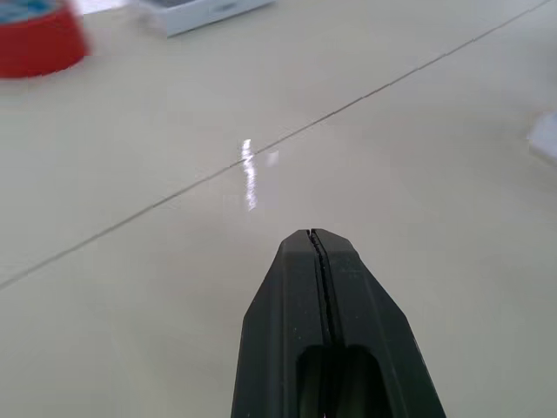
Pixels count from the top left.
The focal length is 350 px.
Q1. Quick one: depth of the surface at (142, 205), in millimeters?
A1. 225 millimeters, roughly.

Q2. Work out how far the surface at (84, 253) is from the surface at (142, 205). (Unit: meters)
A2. 0.045 meters or so.

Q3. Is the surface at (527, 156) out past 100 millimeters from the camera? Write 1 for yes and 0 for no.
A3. 1

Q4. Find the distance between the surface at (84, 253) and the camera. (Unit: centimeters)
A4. It's roughly 19.9 centimeters from the lens.

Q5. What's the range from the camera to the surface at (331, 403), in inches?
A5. The camera is 2.4 inches from the surface at (331, 403).

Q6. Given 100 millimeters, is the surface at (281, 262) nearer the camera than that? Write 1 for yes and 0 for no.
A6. 1

